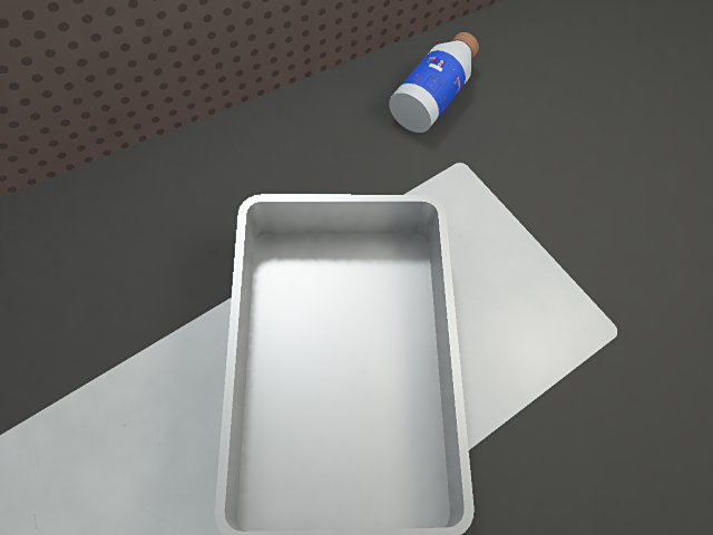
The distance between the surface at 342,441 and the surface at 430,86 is 353 millimeters.
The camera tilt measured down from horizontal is 64°.
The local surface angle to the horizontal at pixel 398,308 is 0°.
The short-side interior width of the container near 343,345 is 165 millimeters.
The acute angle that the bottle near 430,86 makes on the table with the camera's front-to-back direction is 31°.
